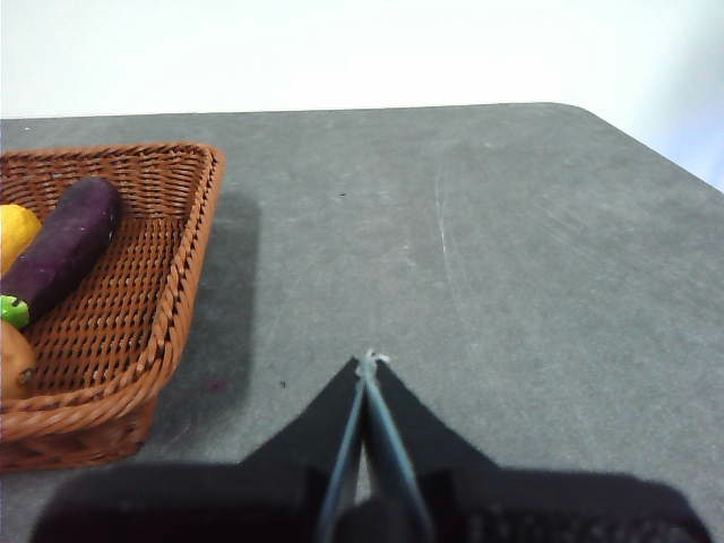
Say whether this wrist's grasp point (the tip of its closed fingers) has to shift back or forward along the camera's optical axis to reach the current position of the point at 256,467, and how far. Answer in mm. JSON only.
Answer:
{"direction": "back", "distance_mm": 76}

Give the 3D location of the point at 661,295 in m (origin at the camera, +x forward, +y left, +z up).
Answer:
(0.364, -0.206, -0.018)

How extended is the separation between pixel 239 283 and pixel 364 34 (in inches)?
17.34

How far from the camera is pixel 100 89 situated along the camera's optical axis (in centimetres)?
65.6

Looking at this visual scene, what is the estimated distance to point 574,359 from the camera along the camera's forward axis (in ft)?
1.01

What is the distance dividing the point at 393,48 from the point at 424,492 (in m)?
0.69

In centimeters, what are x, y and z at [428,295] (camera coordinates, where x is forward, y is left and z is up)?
(35.7, -4.0, -1.8)

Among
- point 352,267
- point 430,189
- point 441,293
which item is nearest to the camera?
point 441,293

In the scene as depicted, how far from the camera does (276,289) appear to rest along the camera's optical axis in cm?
35.9

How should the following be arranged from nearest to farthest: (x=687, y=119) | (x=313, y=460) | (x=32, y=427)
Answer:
1. (x=313, y=460)
2. (x=32, y=427)
3. (x=687, y=119)

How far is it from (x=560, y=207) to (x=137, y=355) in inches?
14.82

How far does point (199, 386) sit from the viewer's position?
0.28 m

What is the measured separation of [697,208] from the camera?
48.1 centimetres

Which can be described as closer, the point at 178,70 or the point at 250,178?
the point at 250,178

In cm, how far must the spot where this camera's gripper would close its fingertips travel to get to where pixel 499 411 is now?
16.3

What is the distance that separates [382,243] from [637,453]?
231 millimetres

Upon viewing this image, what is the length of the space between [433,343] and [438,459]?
0.24 meters

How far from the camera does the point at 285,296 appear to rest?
35.2 cm

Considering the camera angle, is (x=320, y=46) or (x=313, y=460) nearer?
(x=313, y=460)

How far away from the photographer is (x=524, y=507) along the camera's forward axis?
0.175 feet

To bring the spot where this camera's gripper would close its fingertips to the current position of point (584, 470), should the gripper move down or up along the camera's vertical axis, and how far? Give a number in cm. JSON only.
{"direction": "down", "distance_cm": 7.0}

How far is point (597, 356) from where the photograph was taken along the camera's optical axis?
31.0cm

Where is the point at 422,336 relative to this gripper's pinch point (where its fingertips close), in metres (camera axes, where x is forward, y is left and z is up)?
(0.188, -0.033, -0.016)

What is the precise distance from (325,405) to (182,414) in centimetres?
19.4

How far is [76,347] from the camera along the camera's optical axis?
29.3 centimetres

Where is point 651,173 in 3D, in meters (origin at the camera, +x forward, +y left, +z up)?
(0.547, -0.299, 0.103)

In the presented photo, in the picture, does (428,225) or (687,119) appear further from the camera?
(687,119)
